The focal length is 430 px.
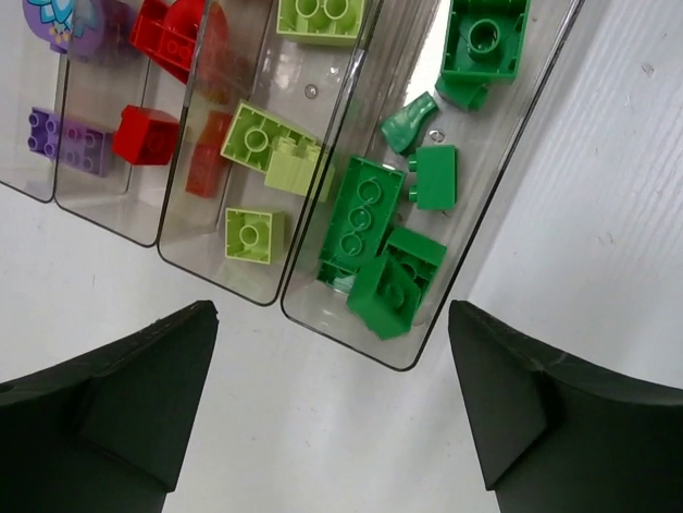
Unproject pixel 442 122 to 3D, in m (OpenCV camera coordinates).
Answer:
(0.057, -0.075, 0.239)

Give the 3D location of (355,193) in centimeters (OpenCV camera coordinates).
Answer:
(0.8, -3.5, 23.8)

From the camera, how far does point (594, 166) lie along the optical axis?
0.221 m

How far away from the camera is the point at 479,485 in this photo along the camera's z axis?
0.276m

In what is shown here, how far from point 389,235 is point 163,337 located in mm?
155

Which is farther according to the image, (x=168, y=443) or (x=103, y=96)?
(x=103, y=96)

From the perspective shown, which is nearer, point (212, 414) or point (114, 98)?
point (114, 98)

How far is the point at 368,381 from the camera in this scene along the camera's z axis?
0.286 meters

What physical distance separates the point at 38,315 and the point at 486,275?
1.215ft

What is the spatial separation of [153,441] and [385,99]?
8.22 inches

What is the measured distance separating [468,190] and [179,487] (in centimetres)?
33.7

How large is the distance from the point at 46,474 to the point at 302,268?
17.1 centimetres

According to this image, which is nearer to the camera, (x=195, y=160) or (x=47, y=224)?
(x=195, y=160)

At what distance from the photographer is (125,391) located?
9.0 cm

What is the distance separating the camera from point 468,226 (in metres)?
0.246

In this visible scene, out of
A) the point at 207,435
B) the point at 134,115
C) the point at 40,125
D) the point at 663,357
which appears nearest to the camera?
the point at 663,357

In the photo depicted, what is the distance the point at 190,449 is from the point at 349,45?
32.3 centimetres

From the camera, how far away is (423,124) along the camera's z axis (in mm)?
241

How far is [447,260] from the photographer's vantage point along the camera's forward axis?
9.95 inches

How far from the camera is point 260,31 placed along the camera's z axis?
0.255m

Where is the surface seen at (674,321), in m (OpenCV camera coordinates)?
(0.179, 0.035, 0.224)

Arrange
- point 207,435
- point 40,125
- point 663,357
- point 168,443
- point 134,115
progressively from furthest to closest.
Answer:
point 207,435 → point 40,125 → point 134,115 → point 663,357 → point 168,443

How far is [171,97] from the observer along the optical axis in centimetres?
28.7
